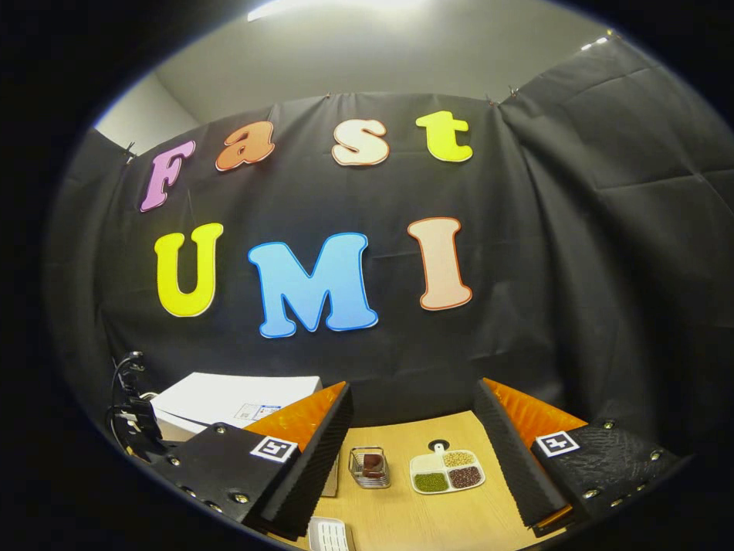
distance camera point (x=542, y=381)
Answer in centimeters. 56.8
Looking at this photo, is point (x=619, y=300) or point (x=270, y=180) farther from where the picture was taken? point (x=270, y=180)
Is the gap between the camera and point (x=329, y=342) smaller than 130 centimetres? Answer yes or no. yes
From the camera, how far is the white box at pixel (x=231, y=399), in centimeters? 41.0
